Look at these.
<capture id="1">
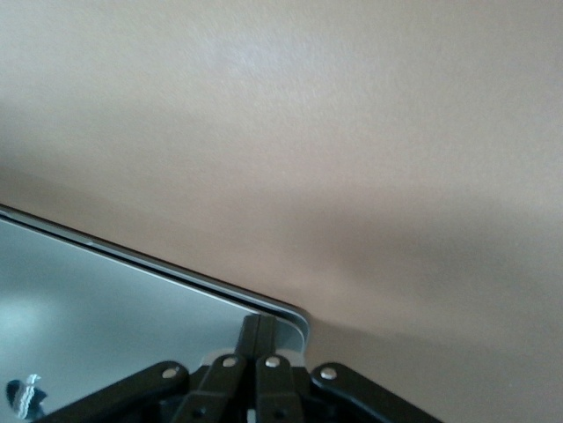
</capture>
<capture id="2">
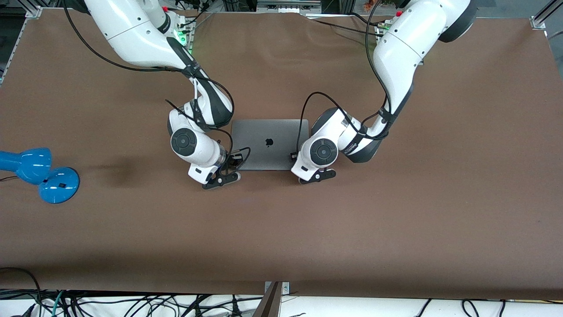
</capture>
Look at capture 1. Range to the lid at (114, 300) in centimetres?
18.8
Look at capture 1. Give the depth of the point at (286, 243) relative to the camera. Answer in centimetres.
17.1
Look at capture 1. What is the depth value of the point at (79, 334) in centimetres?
19.7
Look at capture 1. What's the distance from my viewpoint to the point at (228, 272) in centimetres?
17.9
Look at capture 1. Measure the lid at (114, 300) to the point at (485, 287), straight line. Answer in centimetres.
19.0
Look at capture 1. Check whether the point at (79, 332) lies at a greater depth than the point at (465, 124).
Yes
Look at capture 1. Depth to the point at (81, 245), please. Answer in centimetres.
18.6
